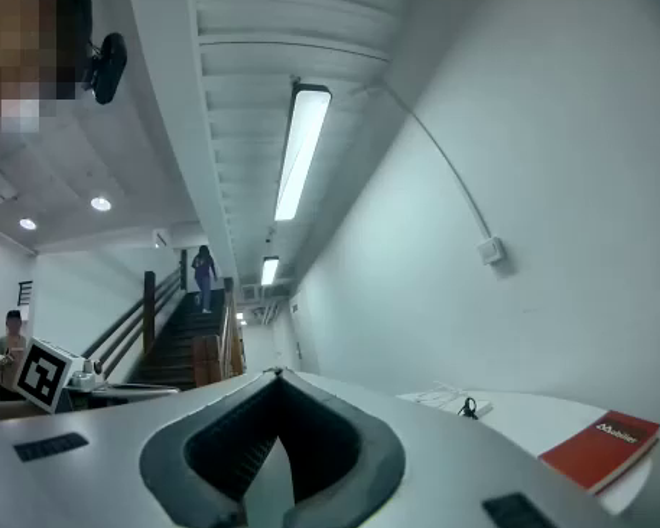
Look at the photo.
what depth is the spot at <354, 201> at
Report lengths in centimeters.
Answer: About 187.5 cm from the camera.
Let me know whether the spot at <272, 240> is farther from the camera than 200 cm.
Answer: yes
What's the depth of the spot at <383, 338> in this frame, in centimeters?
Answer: The spot at <383, 338> sits about 168.6 cm away.
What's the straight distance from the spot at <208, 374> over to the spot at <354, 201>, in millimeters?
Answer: My estimate is 1714 mm.
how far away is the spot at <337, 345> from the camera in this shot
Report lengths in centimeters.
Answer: Roughly 254.1 cm from the viewpoint.
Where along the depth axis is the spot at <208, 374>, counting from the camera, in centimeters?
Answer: The spot at <208, 374> sits about 107.7 cm away.
